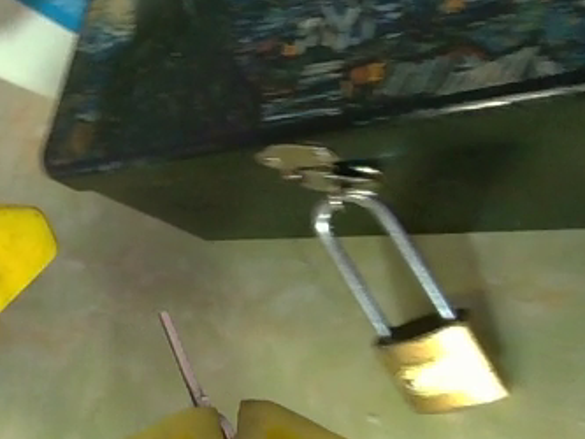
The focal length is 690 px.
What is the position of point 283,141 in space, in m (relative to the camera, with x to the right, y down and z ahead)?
(-0.003, -0.020, 0.177)

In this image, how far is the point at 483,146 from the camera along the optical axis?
0.528ft

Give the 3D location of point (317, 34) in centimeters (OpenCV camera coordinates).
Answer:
(0.6, -4.9, 18.1)

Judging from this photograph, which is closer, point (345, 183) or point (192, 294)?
point (345, 183)

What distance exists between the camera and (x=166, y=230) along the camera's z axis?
1.079ft

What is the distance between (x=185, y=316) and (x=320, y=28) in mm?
162

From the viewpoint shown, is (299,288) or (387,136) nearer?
(387,136)

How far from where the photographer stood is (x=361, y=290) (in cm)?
23.2

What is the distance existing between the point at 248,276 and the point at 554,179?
0.467ft

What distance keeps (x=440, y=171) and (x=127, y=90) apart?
0.369 ft

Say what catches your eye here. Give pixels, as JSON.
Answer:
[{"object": "key", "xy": [181, 359]}]

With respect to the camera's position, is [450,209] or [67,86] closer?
[450,209]

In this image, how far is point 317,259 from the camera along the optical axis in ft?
0.88

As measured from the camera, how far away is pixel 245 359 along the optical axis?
0.898 ft

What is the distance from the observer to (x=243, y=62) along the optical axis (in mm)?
196

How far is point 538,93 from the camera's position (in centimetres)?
13.7

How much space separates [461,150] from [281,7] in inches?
2.65

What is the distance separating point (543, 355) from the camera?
8.15 inches
